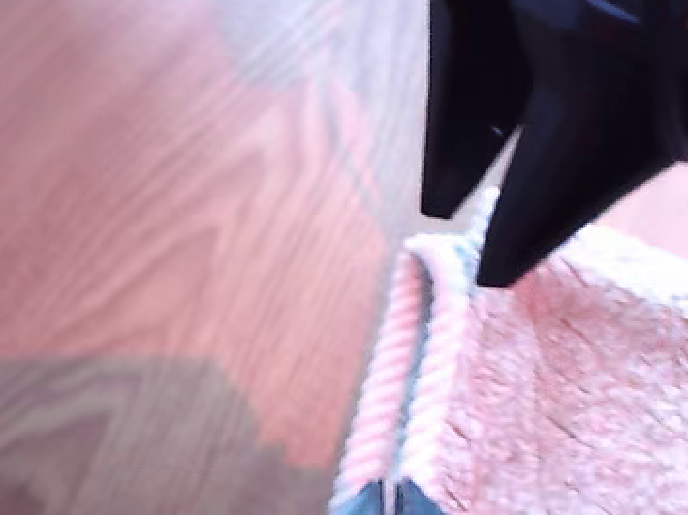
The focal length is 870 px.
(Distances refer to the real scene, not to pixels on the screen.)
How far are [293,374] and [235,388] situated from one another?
19 millimetres

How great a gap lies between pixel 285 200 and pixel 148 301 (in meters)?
0.059

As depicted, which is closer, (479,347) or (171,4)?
(479,347)

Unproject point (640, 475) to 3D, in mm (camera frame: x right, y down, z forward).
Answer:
(92, 67, 266)

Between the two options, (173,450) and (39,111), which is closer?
(173,450)

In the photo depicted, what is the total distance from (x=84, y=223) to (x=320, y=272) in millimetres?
82

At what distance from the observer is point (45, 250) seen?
0.295 meters

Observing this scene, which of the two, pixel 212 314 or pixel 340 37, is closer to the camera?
pixel 212 314

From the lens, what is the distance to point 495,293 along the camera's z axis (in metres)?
0.282

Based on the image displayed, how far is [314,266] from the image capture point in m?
0.297

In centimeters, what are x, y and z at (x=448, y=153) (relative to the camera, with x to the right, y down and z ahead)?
(3.0, -2.9, 25.0)

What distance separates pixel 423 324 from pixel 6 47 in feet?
0.618

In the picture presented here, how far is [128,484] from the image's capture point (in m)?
0.261

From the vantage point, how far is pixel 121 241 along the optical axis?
298 mm

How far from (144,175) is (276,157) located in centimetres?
4.6

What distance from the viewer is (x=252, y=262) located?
0.297 m

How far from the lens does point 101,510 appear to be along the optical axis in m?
0.257

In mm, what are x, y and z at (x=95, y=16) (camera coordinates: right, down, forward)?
(-93, -90, 340)

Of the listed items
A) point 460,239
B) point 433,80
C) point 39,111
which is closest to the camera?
point 433,80

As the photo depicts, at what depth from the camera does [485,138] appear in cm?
25.2

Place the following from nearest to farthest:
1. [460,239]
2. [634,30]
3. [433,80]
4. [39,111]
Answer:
[634,30], [433,80], [460,239], [39,111]

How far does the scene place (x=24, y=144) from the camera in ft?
1.028

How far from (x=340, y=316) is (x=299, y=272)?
0.021 meters
